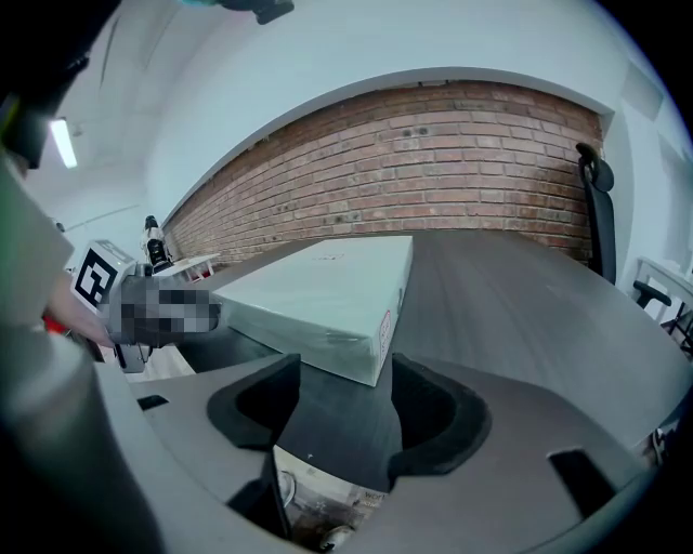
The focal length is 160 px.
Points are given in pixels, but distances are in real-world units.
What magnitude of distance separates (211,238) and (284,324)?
1950 millimetres

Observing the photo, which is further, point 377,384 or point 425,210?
point 425,210

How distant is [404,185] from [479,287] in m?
0.604

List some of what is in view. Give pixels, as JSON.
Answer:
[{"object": "black chair", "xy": [593, 185]}]

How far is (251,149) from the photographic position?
86.6cm

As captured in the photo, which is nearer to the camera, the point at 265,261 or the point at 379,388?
the point at 379,388

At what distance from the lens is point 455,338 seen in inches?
5.95

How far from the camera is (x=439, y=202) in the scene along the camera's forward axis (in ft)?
2.061

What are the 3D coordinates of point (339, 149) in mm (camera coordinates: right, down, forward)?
(-23, -612, 695)

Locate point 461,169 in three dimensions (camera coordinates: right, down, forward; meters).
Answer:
(0.498, -0.441, 0.533)

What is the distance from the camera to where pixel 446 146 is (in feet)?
1.702

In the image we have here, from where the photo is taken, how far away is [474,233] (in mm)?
544

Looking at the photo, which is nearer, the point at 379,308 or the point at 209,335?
the point at 379,308

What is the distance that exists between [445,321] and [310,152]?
0.965 m

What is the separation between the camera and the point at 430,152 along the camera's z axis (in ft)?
1.824

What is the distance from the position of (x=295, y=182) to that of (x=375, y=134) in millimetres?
505

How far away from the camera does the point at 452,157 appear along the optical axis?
529mm

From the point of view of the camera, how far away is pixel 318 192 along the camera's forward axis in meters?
0.827
